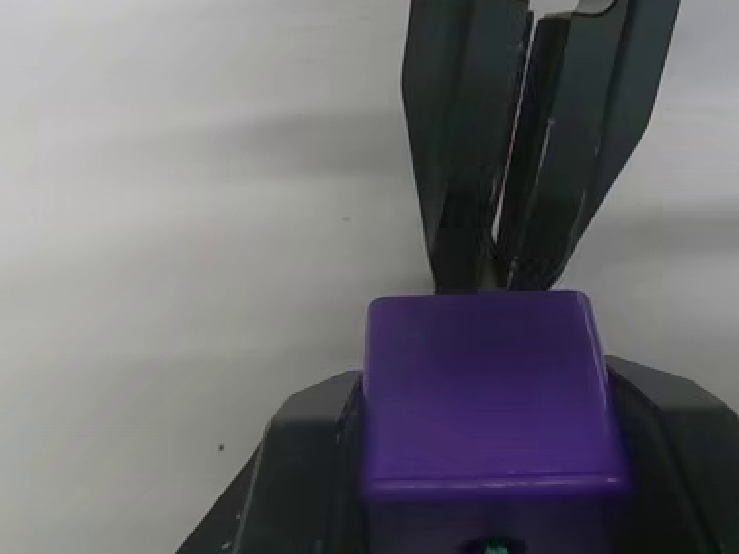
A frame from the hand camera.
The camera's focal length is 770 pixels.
Q: Tell me how far it is between point (533, 504) and point (576, 166).
Options: 2.2 cm | 4.6 cm
A: 4.6 cm
Q: Tell me how far it is between point (556, 116) and point (422, 471).
Options: 2.4 cm | 4.9 cm | 1.2 cm
A: 4.9 cm
Q: Tell me how far it is between point (197, 350) and point (412, 328).
Options: 16.9 cm | 8.9 cm | 32.1 cm | 4.7 cm
A: 4.7 cm
Q: In terms of depth, which comes first from the camera: point (556, 116) or point (689, 307)?
Options: point (556, 116) | point (689, 307)
A: point (556, 116)
Q: Estimate the distance from the camera to point (412, 328).
Options: 17.8 cm | 9.2 cm
A: 9.2 cm
